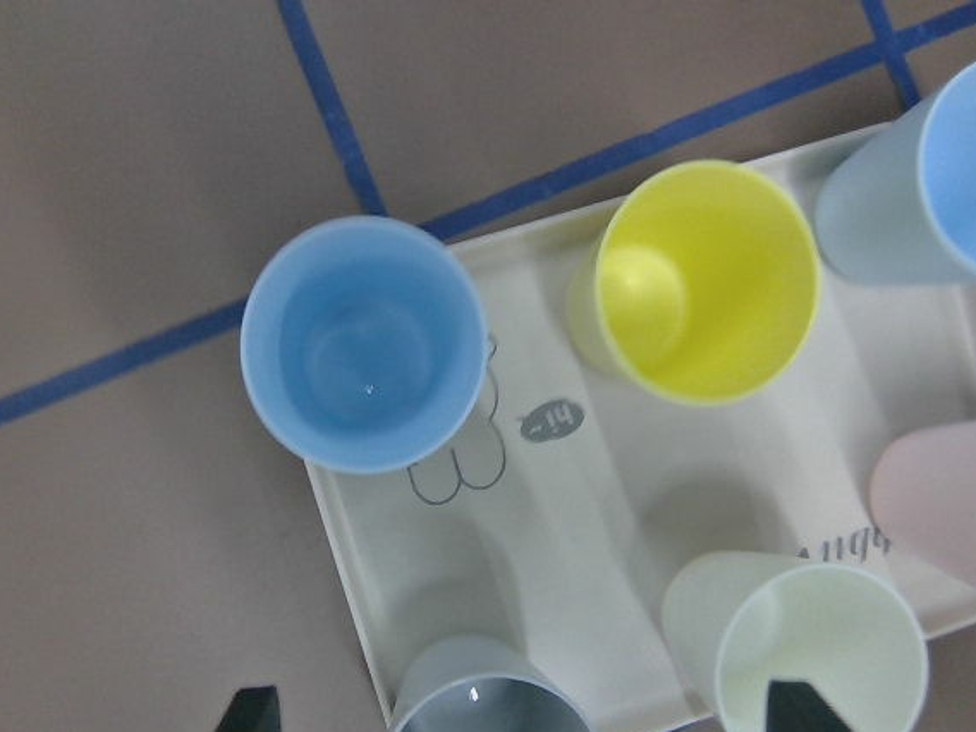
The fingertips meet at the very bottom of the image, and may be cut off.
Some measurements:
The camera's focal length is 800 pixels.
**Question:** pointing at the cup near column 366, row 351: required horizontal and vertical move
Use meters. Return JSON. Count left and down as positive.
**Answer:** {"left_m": 0.050, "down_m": -0.065}

